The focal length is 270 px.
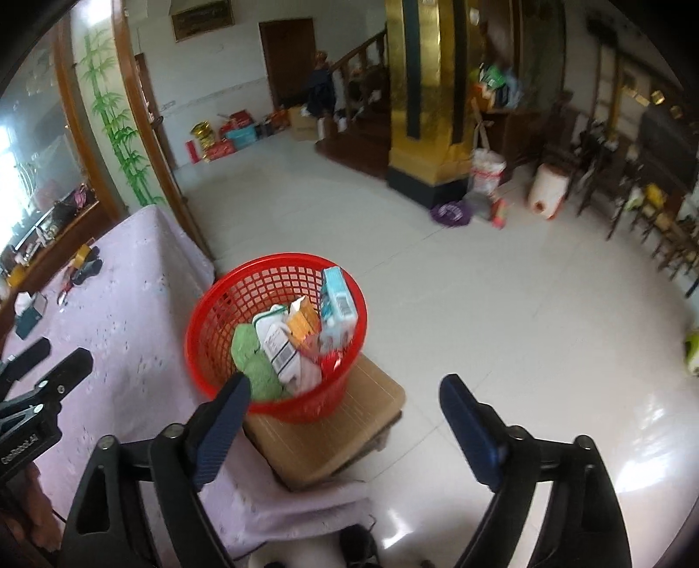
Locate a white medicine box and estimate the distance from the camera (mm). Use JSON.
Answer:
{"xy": [280, 350], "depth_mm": 295}

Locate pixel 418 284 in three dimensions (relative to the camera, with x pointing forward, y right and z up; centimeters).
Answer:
(133.0, 37.8, 8.8)

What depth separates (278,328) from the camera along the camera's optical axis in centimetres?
33.2

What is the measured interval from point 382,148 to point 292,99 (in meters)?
2.77

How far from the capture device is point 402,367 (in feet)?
3.48

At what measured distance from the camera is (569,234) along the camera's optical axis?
5.018 ft

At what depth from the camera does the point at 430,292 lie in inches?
50.81

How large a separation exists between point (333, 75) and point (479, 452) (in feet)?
10.13

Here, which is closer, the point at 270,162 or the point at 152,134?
the point at 152,134

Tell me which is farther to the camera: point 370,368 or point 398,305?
point 398,305

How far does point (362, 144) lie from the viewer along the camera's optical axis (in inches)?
90.40

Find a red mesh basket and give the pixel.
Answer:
[280, 262]

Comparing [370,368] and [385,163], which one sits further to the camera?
[385,163]

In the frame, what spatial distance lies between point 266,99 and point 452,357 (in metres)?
4.58

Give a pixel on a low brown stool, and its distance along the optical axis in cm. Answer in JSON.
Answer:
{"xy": [350, 415], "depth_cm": 37.7}

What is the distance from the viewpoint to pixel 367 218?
68.20 inches

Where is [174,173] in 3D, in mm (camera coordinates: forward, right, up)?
(3217, -2644, 2008)

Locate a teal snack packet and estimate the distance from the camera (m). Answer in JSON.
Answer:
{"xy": [339, 302], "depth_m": 0.265}

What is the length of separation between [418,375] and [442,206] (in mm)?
1242

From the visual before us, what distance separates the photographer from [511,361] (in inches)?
39.50

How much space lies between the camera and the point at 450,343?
110.4 cm
